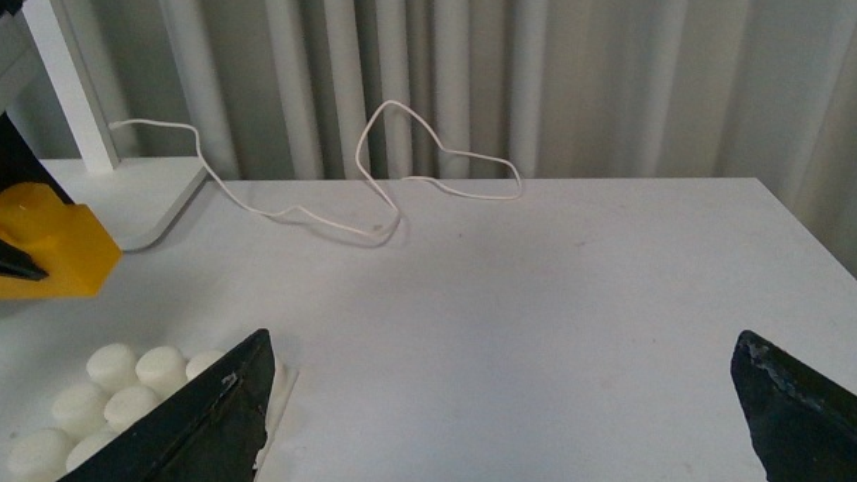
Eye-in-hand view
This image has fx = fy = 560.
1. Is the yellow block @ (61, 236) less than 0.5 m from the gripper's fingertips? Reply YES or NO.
YES
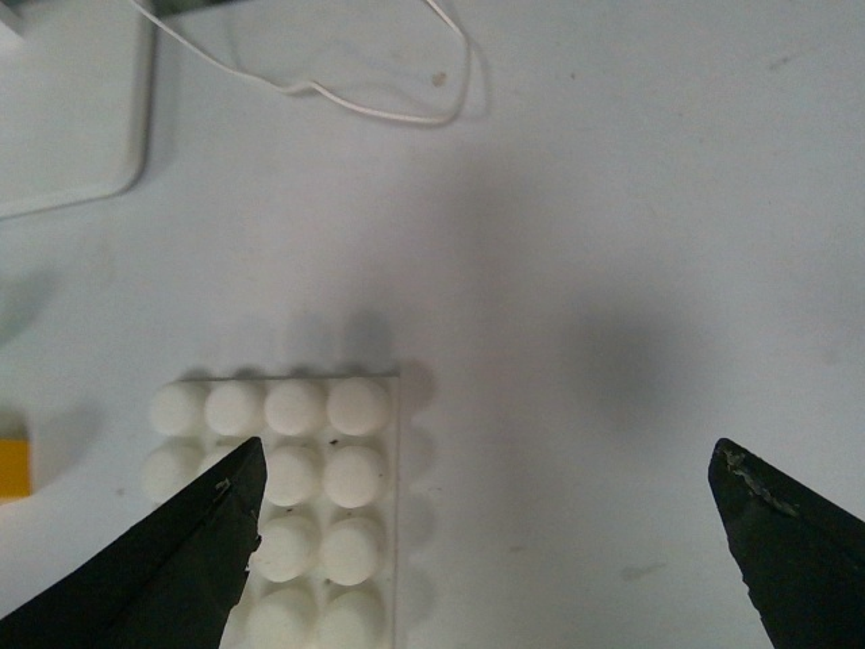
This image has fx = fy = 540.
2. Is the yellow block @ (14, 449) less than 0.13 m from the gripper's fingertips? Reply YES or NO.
NO
